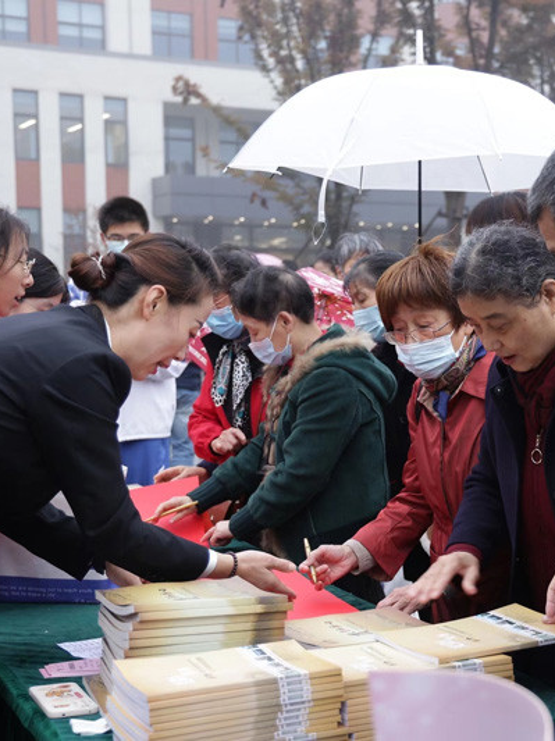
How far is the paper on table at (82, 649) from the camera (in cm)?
227.2
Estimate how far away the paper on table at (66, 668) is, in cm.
214.1
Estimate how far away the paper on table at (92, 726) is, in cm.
181.8
